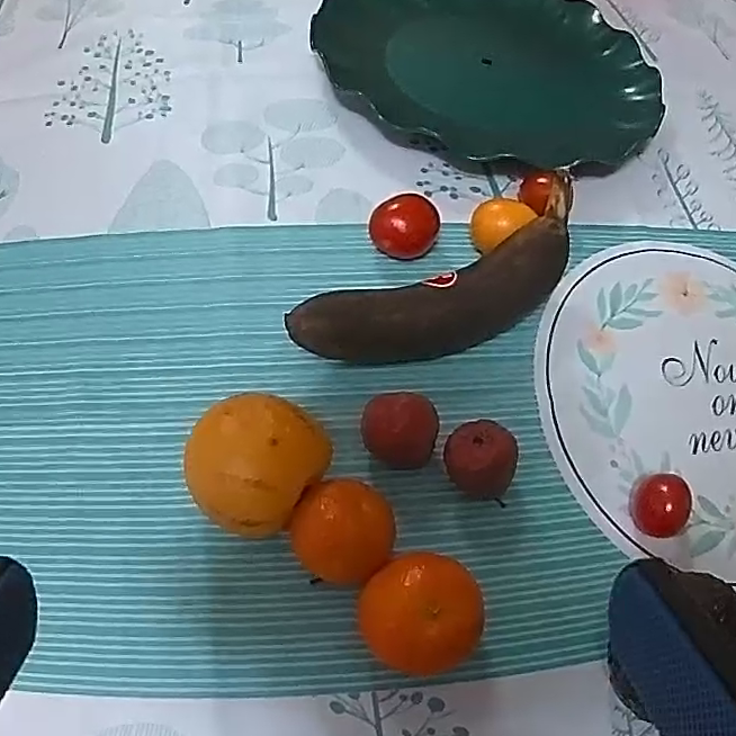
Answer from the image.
Input: Thinking about the dark green scalloped plate located at (x=477, y=60), would the small orange fruit located at (x=340, y=528) need to go farther away from the camera or closer to the camera to end up in the same spot?
Output: farther
Input: Left or right: which way does the dark green scalloped plate located at (x=477, y=60) travel to reach the small orange fruit located at (x=340, y=528) in this shot?
Output: left
Input: Is the small orange fruit located at (x=340, y=528) over 0.02 meters across? (yes/no)
Output: yes
Input: Relative to the red tomato located at (x=403, y=227), where is the dark green scalloped plate located at (x=477, y=60) along the camera's left/right, up/down and forward/back axes? Roughly is fine.
Output: 0.07 meters right; 0.14 meters up; 0.10 meters forward
Input: Considering only the image's vertical axis, to reach the dark green scalloped plate located at (x=477, y=60), which way does the small orange fruit located at (x=340, y=528) need to move?
Output: up
